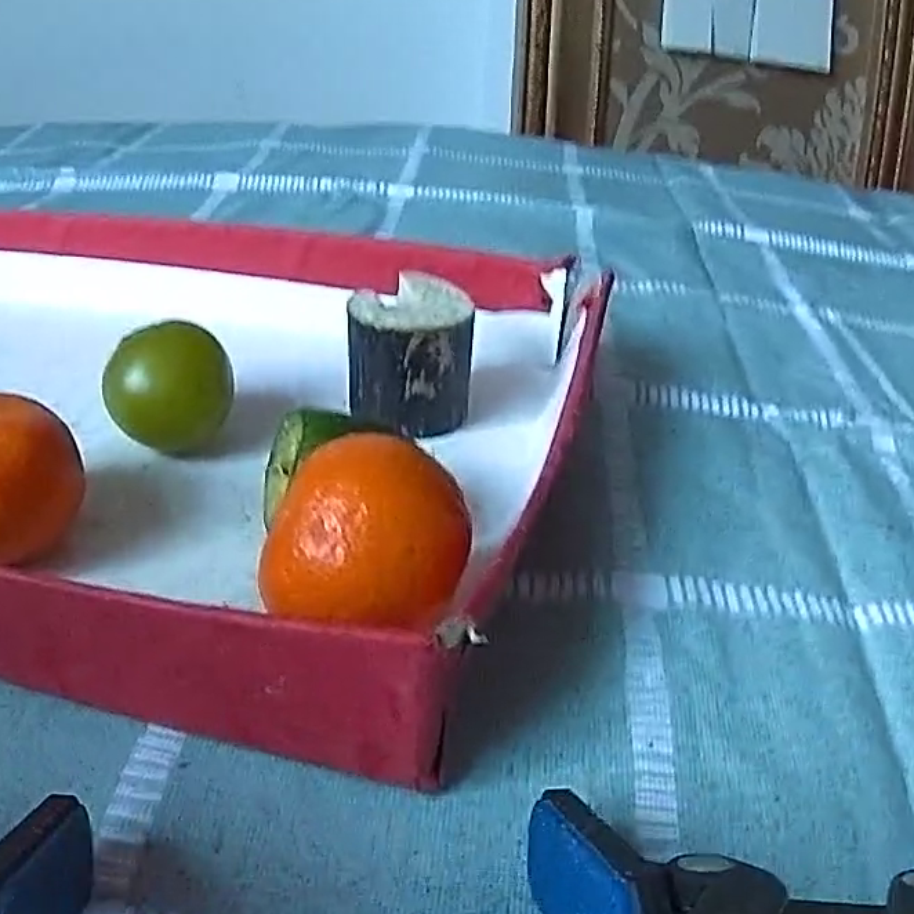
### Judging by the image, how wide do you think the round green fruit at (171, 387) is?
~3.5 cm.

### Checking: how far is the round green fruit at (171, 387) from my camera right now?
~25.8 cm.

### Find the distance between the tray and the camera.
~17.1 cm.

